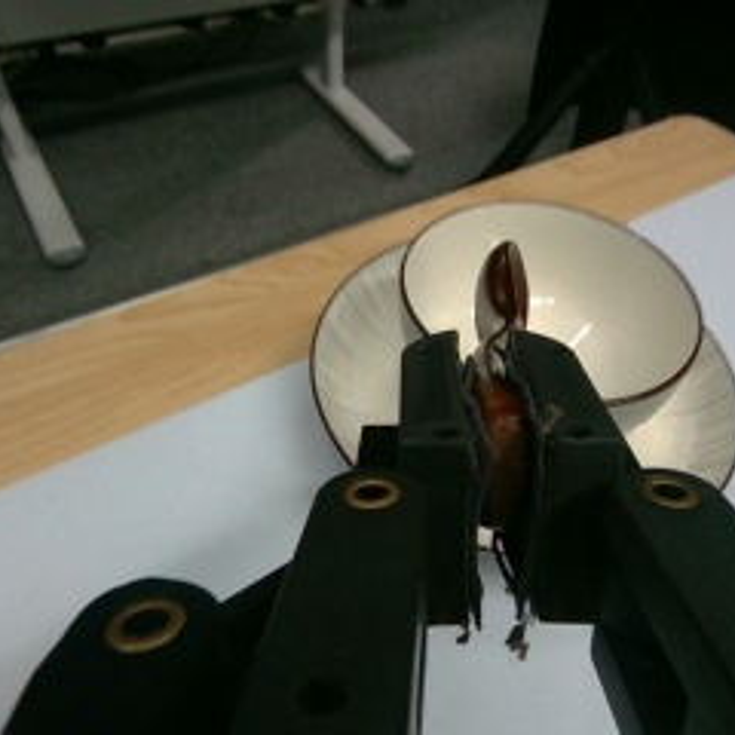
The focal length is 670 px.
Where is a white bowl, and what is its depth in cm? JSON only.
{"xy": [610, 295], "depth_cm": 28.4}
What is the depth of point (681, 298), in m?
0.257
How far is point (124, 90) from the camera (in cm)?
166.3
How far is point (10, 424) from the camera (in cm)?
30.0
